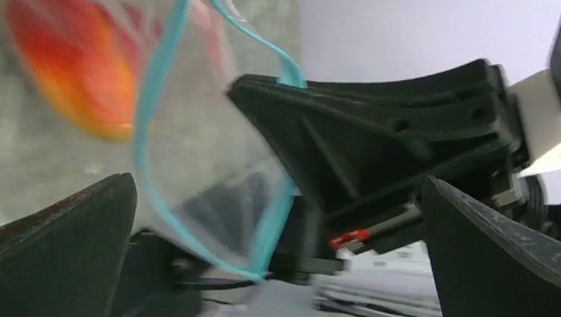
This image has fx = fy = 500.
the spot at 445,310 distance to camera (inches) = 5
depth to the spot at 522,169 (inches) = 8
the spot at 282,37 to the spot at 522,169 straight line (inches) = 21
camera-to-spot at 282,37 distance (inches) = 28
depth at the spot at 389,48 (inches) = 28
